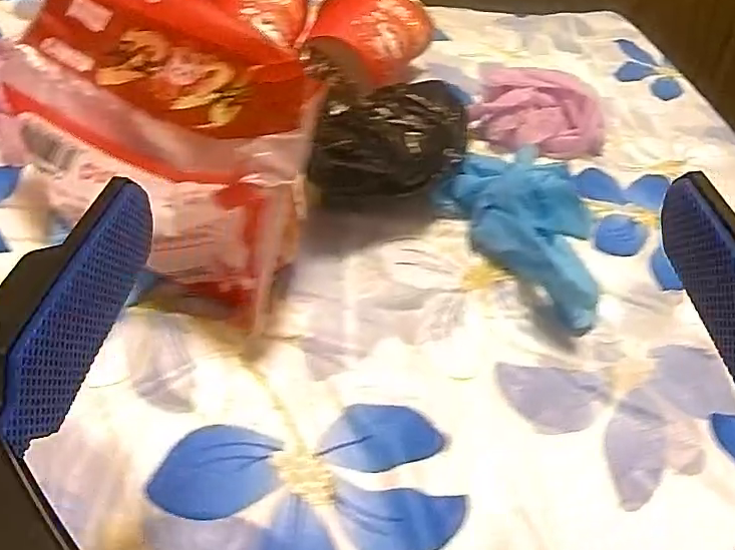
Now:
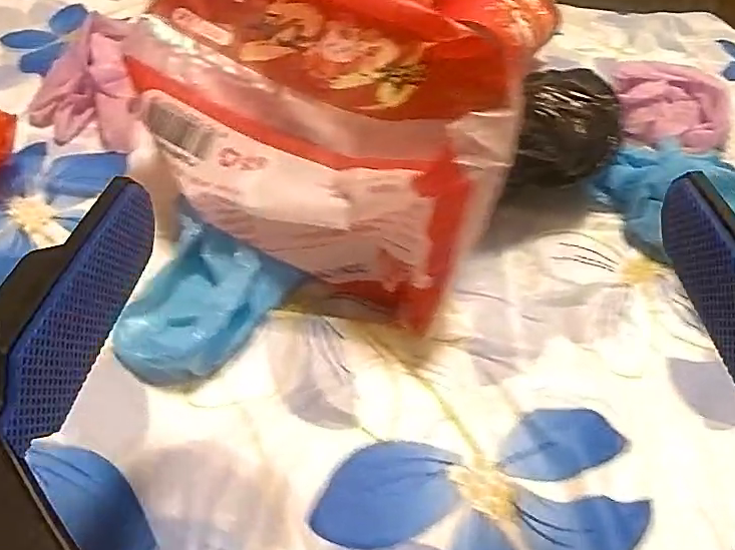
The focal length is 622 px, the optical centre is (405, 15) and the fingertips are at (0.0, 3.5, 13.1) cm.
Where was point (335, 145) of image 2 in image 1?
[175, 160]
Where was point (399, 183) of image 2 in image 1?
[206, 197]
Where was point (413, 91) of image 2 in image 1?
[239, 111]
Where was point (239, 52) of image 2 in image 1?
[97, 77]
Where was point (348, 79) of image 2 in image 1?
[187, 100]
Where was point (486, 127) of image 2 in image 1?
[276, 148]
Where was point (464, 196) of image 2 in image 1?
[261, 210]
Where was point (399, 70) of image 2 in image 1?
[231, 91]
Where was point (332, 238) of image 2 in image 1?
[179, 244]
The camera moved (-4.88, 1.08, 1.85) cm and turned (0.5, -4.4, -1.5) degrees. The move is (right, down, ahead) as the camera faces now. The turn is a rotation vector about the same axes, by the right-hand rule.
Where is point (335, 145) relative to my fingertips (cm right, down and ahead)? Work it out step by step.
Match in image 1: (175, 160)
Lens distortion: too large to triangulate
Estimated depth ~ 21.0 cm
Right of the camera = (x - centre x) * depth / focal length = (335 - 405) * 21.0 / 622 = -2.4 cm
Down from the camera = (y - centre y) * depth / focal length = (145 - 15) * 21.0 / 622 = 4.4 cm
From the fingertips = (right, down, depth) - fingertips = (-2.4, 4.4, 21.0) - (0.0, 3.5, 13.1) = (-2.4, 0.9, 7.9) cm
Between the fingers? no
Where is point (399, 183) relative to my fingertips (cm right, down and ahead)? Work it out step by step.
Match in image 1: (206, 197)
Lens distortion: too large to triangulate
Estimated depth ~ 17.0 cm
Right of the camera = (x - centre x) * depth / focal length = (399 - 405) * 17.0 / 622 = -0.2 cm
Down from the camera = (y - centre y) * depth / focal length = (183 - 15) * 17.0 / 622 = 4.6 cm
From the fingertips = (right, down, depth) - fingertips = (-0.2, 4.6, 17.0) - (0.0, 3.5, 13.1) = (-0.2, 1.1, 3.9) cm
Between the fingers? no
